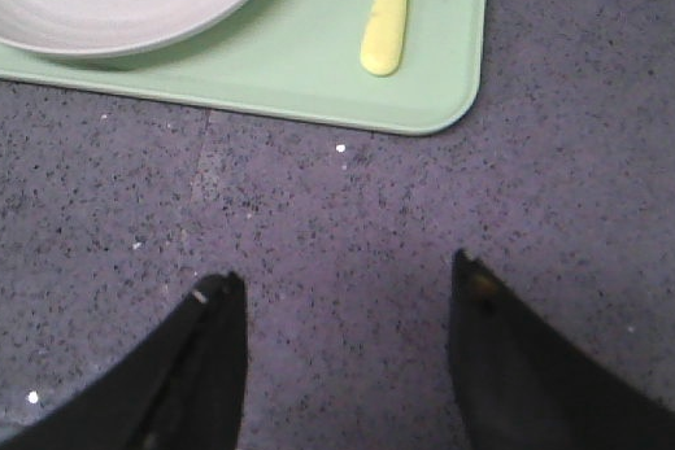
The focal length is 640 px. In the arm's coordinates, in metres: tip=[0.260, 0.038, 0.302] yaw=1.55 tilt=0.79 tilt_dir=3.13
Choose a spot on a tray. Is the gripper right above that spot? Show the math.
Tray: at (282, 59)
Spot straight below the gripper: (351, 387)
Gap right in the image: about -0.035 m
Gap up in the image: about 0.169 m
Image right, in the arm's axes = (cos(yaw), sin(yaw)) = (cos(1.55), sin(1.55)) = (0.021, 1.000)
Image up, in the arm's axes = (-sin(yaw), cos(yaw)) = (-1.000, 0.021)
Move = gap right * image right + gap up * image up = -0.035 * (0.021, 1.000) + 0.169 * (-1.000, 0.021) = (-0.170, -0.031) m
Goal = tip + move = (0.260, 0.038) + (-0.170, -0.031) = (0.090, 0.007) m
Distance to move = sqrt((-0.170)^2 + (-0.031)^2) = 0.173 m
Lined up (within 0.02 m)? 0.173 >= 0.02, so no
